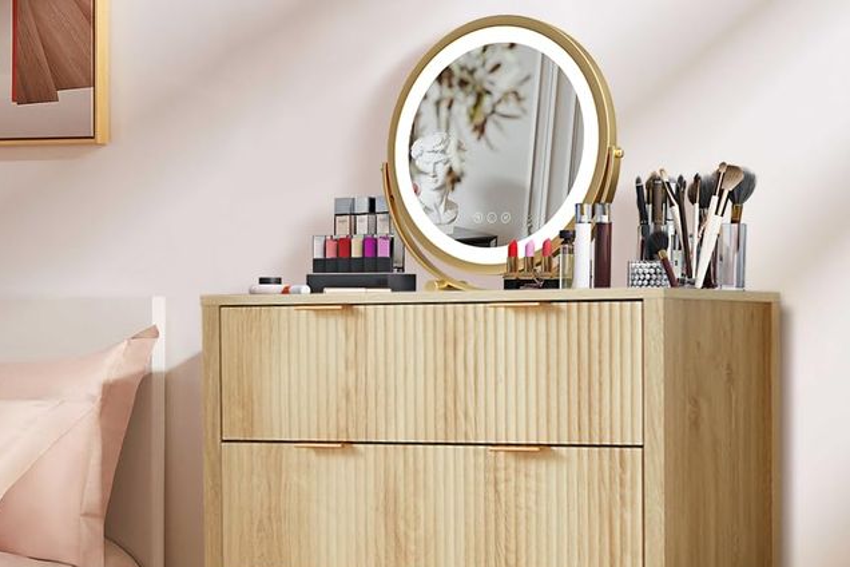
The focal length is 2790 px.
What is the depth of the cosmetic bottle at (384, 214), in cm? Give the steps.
Endpoints: (380, 196), (384, 236)
Actual span ≈ 6.7 cm
Apparent span = √((384 - 380)² + (236 - 196)²) = 40 px
Depth = focal length × actual span / apparent span = 2790 × 6.7 / 40 = 467.3 cm
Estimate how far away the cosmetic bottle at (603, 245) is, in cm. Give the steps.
Endpoints: (602, 203), (602, 288)
Actual span ≈ 13.0 cm
Apparent span = 288 - 203 = 85 px
Depth = focal length × actual span / apparent span = 2790 × 13.0 / 85 = 426.7 cm
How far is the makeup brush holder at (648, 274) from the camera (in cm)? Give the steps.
Endpoints: (627, 280), (668, 279)
Actual span ≈ 6.2 cm
Apparent span = √((668 - 627)² + (280 - 279)²) = 41 px
Depth = focal length × actual span / apparent span = 2790 × 6.2 / 41 = 421.9 cm
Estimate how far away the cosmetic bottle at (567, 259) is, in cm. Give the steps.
Endpoints: (567, 229), (564, 288)
Actual span ≈ 9.1 cm
Apparent span = √((567 - 564)² + (288 - 229)²) = 59 px
Depth = focal length × actual span / apparent span = 2790 × 9.1 / 59 = 430.3 cm
